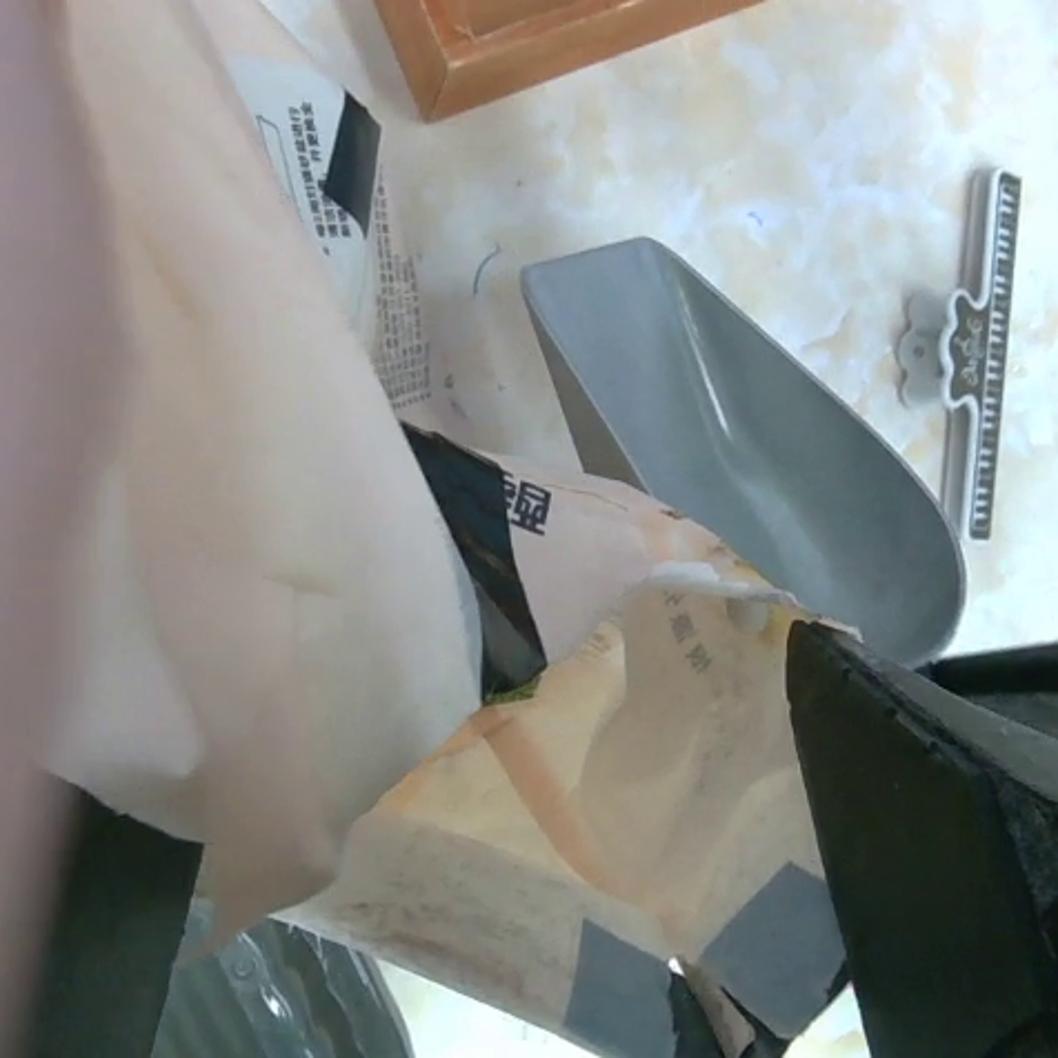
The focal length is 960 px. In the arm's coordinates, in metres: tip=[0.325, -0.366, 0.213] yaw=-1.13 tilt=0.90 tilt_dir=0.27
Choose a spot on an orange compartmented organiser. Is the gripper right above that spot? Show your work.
Orange compartmented organiser: at (483, 41)
Spot straight below the gripper: (509, 649)
Offset right in the picture ≈ 0.020 m (measured parallel to the ground, though from here the point appears left of the landing spot)
Offset up in the picture ≈ 0.169 m
Picture right, in the arm's axes = (cos(yaw), sin(yaw)) = (cos(-1.13), sin(-1.13)) = (0.427, -0.904)
Picture up, in the arm's axes = (-sin(yaw), cos(yaw)) = (0.904, 0.427)
Move = offset right * picture right + offset up * picture up = 0.020 * (0.427, -0.904) + 0.169 * (0.904, 0.427) = (0.161, 0.054) m
Target = tip + move = (0.325, -0.366) + (0.161, 0.054) = (0.486, -0.312) m
Distance to move = sqrt(0.161^2 + 0.054^2) = 0.170 m
Lined up (within 0.02 m)? 0.170 >= 0.02, so no
